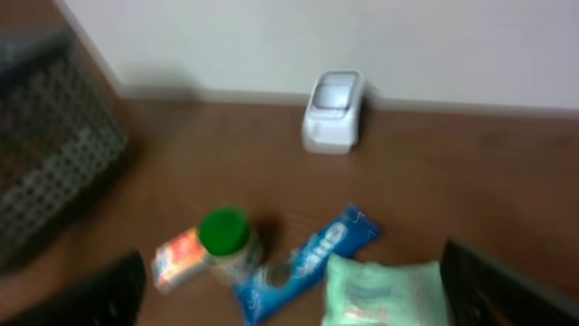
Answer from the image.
(1) how far to the packet at column 280, row 281 from gripper tips in each direction
Answer in mm.
Solution: Left 8 millimetres / down 204 millimetres / forward 187 millimetres
(2) What distance along the pointing axis separates the jaws from the green cap (mm)?
Solution: 219 millimetres
(3) How far must the arm move sideways so the gripper is aligned with the green cap (mm)?
Solution: Left 78 millimetres
